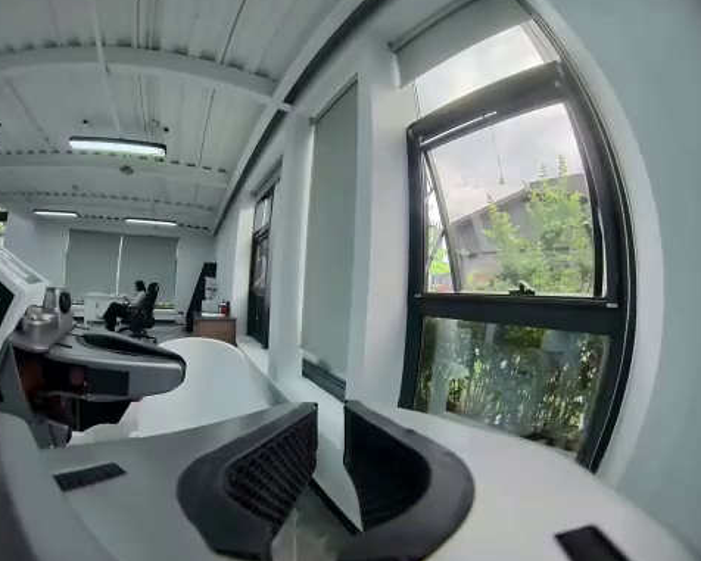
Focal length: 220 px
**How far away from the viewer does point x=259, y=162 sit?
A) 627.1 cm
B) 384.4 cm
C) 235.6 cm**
C)

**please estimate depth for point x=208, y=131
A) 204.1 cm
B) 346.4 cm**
A)

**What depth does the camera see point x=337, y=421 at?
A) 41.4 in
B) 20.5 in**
A)

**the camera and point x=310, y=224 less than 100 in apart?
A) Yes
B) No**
A)

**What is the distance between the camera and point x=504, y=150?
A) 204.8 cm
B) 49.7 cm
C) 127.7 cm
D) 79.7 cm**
D)

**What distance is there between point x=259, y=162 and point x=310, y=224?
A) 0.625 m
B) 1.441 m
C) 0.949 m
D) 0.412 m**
B)

